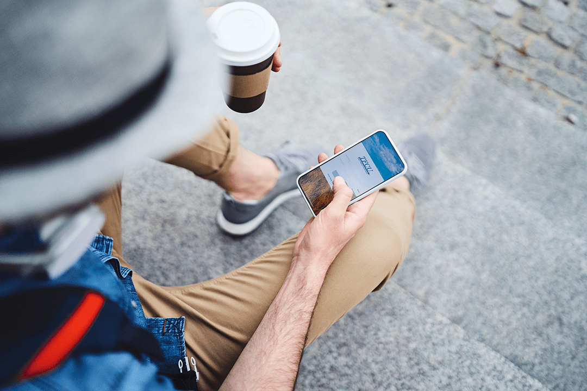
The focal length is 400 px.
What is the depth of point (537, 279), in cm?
77.9
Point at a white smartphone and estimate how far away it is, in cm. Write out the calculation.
Position in the image: (354, 170)
Edges: (301, 194), (397, 150)
Span in the image = sqrt((397 - 301)^2 + (194 - 150)^2) = 106 px
Real span: about 16.1 cm
Depth = focal length * real span / span in the image = 400 * 16.1 / 106 = 60.8 cm
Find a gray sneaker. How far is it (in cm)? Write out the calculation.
Position in the image: (277, 196)
Edges: (224, 230), (320, 145)
Span in the image = sqrt((320 - 224)^2 + (230 - 145)^2) = 128 px
Real span: about 25.0 cm
Depth = focal length * real span / span in the image = 400 * 25.0 / 128 = 78.1 cm
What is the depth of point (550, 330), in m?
0.74
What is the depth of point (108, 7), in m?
0.21
